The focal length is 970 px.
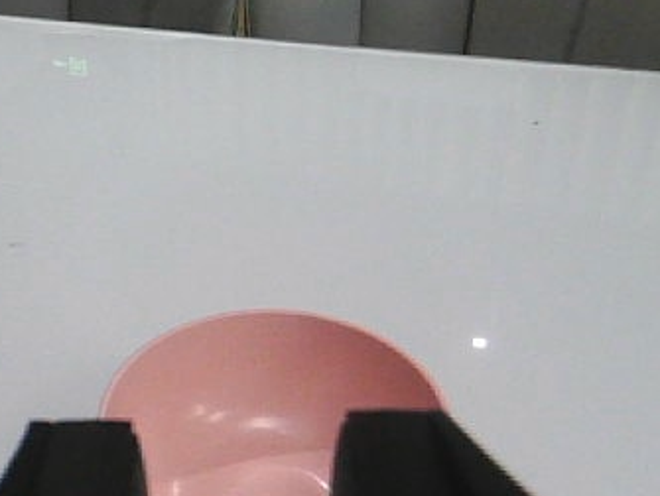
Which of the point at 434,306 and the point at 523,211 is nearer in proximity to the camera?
the point at 434,306

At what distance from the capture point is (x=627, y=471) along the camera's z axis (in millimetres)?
445

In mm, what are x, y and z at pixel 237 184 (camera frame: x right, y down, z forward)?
(-62, -43, 653)

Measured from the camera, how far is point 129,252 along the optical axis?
1.872 feet

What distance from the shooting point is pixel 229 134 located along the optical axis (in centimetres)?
71.9

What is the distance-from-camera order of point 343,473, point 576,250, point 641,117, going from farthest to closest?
point 641,117 > point 576,250 > point 343,473

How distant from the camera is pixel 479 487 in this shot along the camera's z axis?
0.099 m

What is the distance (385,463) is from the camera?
108mm

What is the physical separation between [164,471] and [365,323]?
163 millimetres

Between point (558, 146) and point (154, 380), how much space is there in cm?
42.1

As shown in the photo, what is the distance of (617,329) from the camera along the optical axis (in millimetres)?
536

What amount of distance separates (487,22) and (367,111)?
1.414ft

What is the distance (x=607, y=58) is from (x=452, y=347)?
25.22 inches

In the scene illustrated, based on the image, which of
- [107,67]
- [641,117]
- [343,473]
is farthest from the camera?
[107,67]

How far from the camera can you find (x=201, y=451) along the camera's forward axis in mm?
410

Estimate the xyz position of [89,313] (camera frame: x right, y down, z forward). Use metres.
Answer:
(-0.130, 0.036, 0.516)

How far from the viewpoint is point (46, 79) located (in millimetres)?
794

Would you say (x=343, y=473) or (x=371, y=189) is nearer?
(x=343, y=473)

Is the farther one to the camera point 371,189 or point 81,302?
point 371,189

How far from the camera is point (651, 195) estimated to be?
2.187 feet

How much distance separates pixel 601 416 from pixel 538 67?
446 millimetres

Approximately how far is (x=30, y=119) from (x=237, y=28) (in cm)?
42.2

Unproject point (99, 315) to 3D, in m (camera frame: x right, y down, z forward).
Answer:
(-0.124, 0.037, 0.515)
